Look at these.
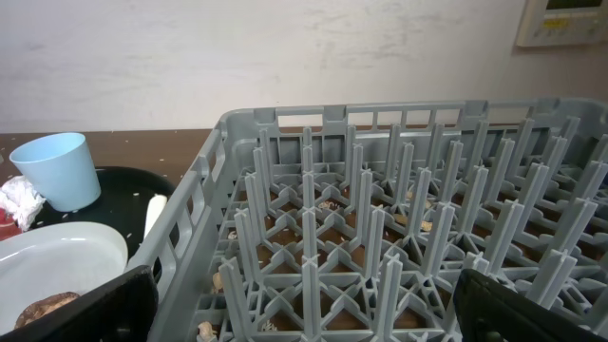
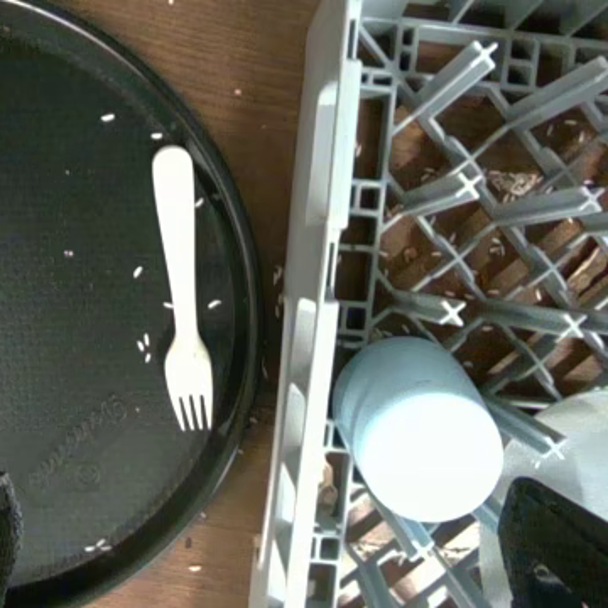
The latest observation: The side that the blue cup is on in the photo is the right.
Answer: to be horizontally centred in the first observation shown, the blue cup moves right.
